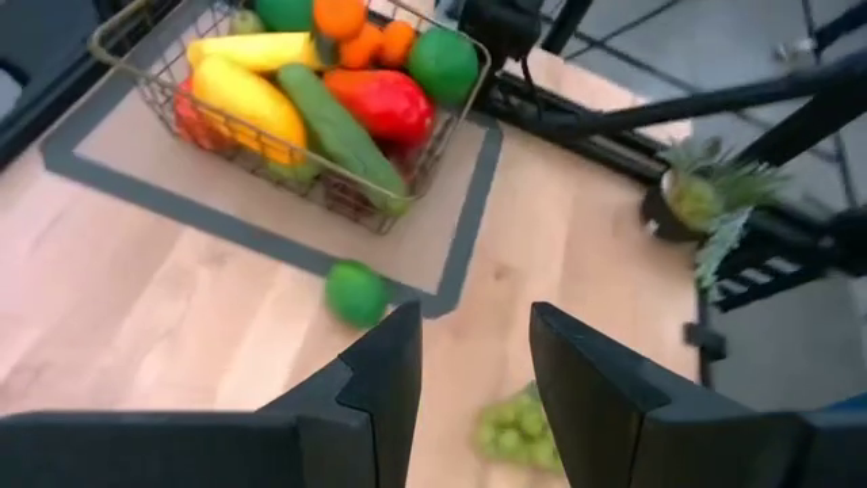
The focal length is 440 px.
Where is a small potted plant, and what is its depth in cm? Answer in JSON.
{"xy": [714, 185], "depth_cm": 52.5}
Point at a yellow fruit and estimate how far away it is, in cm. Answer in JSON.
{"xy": [230, 88], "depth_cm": 35.9}
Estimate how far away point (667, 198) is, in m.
0.529
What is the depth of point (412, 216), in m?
0.482
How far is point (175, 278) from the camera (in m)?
0.384
